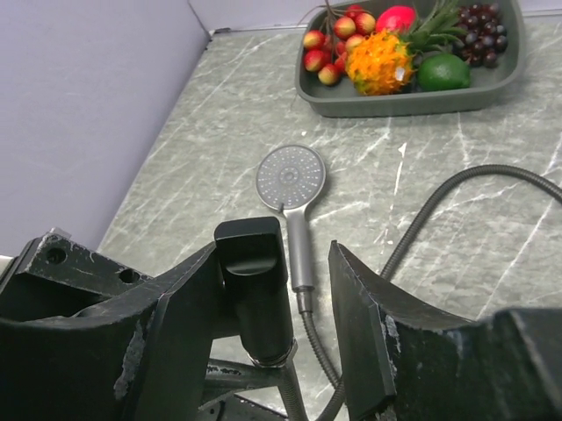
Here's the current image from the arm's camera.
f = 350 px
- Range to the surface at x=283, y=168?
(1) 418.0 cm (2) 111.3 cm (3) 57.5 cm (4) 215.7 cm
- (3) 57.5 cm
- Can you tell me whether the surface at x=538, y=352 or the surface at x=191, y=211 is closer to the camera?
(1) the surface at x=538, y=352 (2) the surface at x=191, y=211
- (1) the surface at x=538, y=352
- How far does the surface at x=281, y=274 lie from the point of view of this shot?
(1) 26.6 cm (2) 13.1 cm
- (2) 13.1 cm
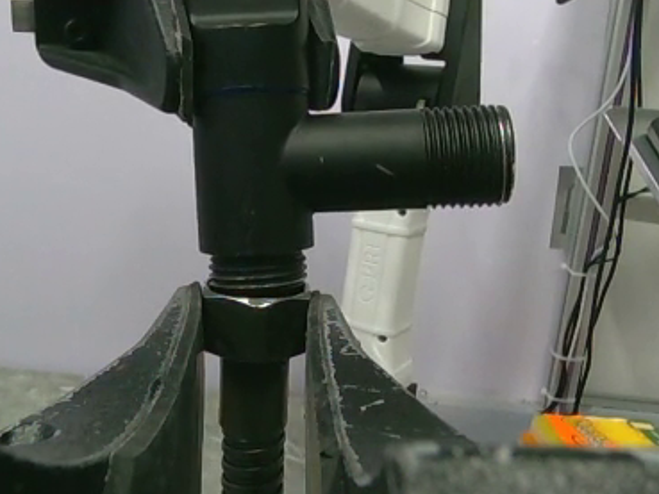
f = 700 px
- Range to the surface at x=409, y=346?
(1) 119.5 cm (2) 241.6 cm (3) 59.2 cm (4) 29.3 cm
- (3) 59.2 cm
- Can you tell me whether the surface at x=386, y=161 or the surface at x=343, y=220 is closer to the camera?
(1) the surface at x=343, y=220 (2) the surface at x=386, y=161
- (2) the surface at x=386, y=161
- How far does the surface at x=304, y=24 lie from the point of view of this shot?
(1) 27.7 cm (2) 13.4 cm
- (2) 13.4 cm
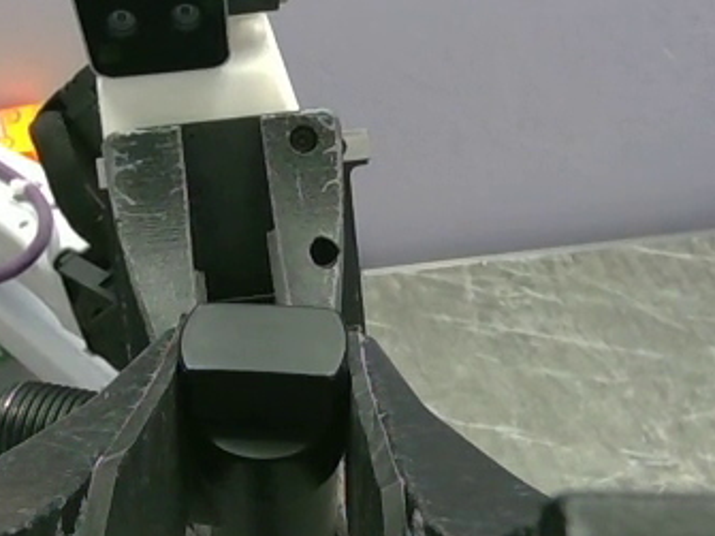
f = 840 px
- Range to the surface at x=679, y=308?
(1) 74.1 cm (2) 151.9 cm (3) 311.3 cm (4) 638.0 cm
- (1) 74.1 cm
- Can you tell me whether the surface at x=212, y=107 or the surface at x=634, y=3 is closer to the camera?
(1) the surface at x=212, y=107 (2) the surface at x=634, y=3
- (1) the surface at x=212, y=107
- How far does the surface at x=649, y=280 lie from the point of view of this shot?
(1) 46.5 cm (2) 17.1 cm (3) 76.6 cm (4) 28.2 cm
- (3) 76.6 cm
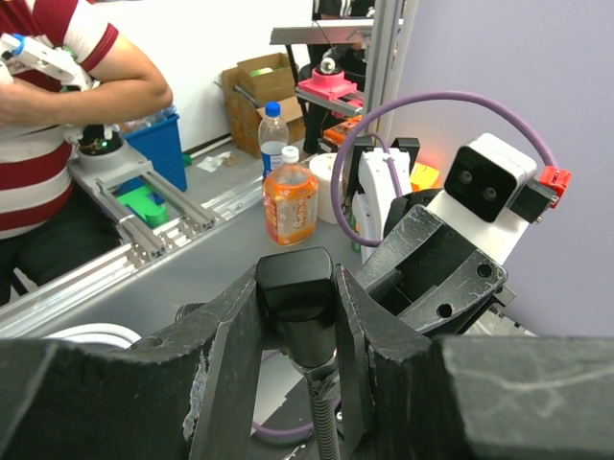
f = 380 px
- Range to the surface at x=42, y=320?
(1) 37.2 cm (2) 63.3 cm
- (2) 63.3 cm
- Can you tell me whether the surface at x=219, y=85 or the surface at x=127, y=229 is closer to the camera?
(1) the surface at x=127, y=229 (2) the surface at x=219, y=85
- (1) the surface at x=127, y=229
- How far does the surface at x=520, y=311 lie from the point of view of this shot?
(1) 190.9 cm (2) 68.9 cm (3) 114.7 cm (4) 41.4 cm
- (2) 68.9 cm
